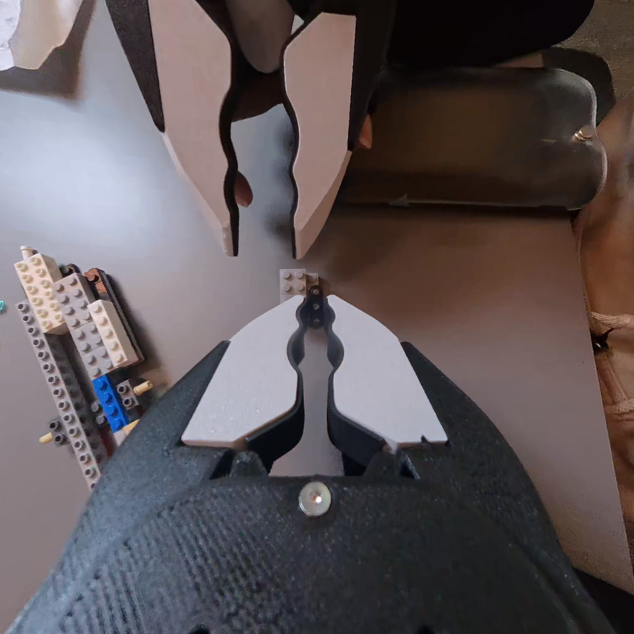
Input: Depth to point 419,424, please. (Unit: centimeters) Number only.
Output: 6.8
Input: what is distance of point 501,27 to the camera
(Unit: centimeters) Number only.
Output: 19.7
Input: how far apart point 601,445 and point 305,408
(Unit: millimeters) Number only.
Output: 190
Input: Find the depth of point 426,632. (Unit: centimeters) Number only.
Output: 3.8
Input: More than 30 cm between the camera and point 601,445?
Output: no
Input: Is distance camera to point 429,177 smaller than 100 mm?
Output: no
